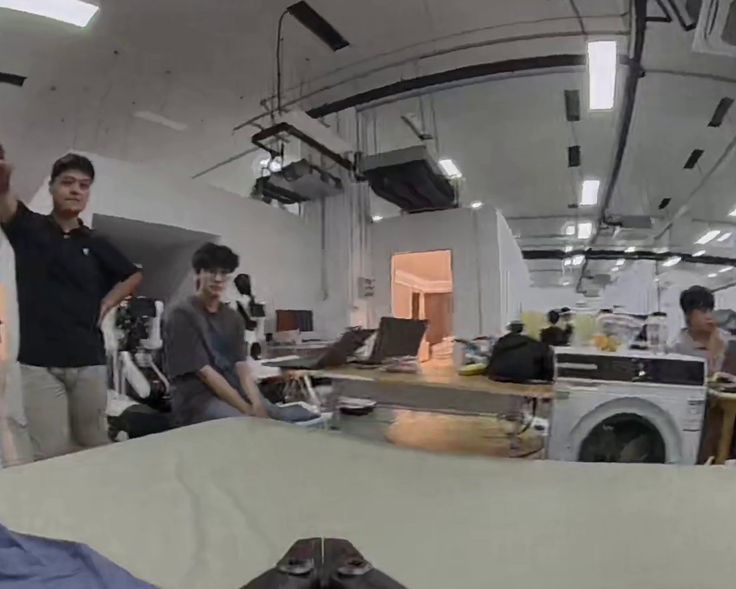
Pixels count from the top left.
What is the true 3D distance from the point at [73, 519] to the point at [160, 133]? Tell me briefly. -> Just about 7.16 meters.
closer one? the point at [479, 353] / the point at [545, 127]
Tell me briefly. -> Going with the point at [479, 353].
What is the depth value of the point at [564, 585]? Tell me briefly. -> Approximately 0.35 meters.
Can you see whether the point at [139, 256] or the point at [160, 133] is farther from the camera? Answer in a sentence. -> The point at [160, 133] is farther.
Which is closer: the point at [73, 519], the point at [137, 258]? Answer in a sentence. -> The point at [73, 519] is nearer.
